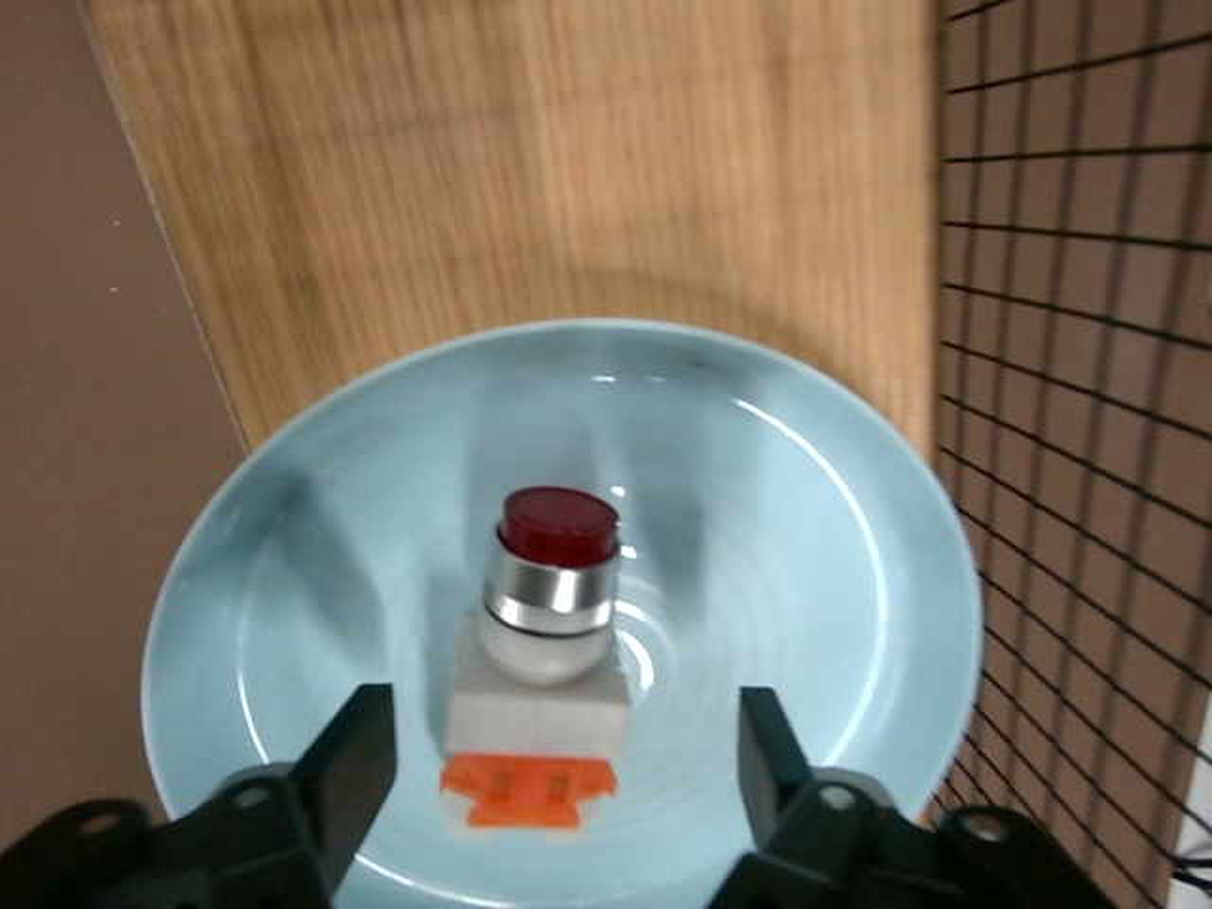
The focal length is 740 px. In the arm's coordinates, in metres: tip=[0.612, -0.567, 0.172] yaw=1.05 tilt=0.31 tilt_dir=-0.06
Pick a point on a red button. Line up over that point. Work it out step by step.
Red button: at (540, 663)
Spot straight below the gripper: (565, 740)
Offset right in the picture ≈ -0.004 m
Offset up in the picture ≈ 0.025 m
Picture right, in the arm's axes = (cos(yaw), sin(yaw)) = (cos(1.05), sin(1.05)) = (0.498, 0.867)
Picture up, in the arm's axes = (-sin(yaw), cos(yaw)) = (-0.867, 0.498)
Move = offset right × picture right + offset up × picture up = -0.004 × (0.498, 0.867) + 0.025 × (-0.867, 0.498) = (-0.024, 0.009) m
Goal = tip + move = (0.612, -0.567) + (-0.024, 0.009) = (0.588, -0.558) m
Length of the move = √((-0.024)² + 0.009²) = 0.026 m
Lined up before the move (within 0.02 m)? 0.026 ≥ 0.02, so no
